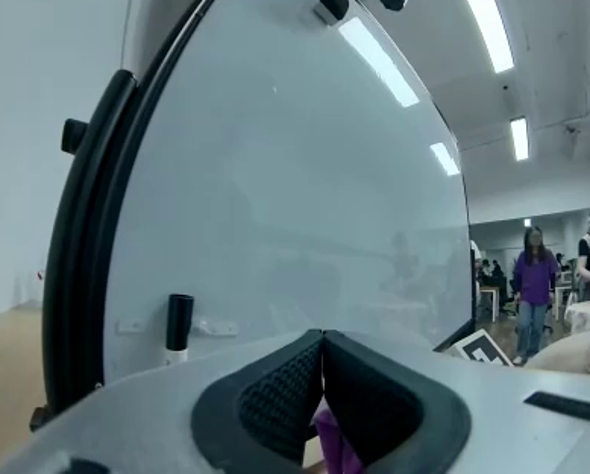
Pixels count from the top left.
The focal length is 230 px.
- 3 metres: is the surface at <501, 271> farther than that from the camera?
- Yes
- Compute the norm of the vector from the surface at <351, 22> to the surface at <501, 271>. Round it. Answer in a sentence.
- The distance from the surface at <351, 22> to the surface at <501, 271> is 5.9 metres.
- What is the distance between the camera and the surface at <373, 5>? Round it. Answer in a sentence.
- Seen from the camera, the surface at <373, 5> lies at a depth of 1.4 metres.
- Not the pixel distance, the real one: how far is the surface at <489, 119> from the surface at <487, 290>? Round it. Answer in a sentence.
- The segment joining the surface at <489, 119> and the surface at <487, 290> has a length of 3.4 metres.
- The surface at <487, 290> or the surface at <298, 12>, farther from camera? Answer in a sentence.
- Comparing the surface at <487, 290> with the surface at <298, 12>, the object at greater depth is the surface at <487, 290>.
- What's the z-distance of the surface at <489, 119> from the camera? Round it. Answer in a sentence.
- From where the picture was taken, the surface at <489, 119> is about 2.5 metres away.
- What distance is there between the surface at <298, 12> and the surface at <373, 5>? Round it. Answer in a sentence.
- The real-world distance between the surface at <298, 12> and the surface at <373, 5> is approximately 2.3 metres.
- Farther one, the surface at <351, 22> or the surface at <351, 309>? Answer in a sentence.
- Between the surface at <351, 22> and the surface at <351, 309>, the more distant from the lens is the surface at <351, 22>.
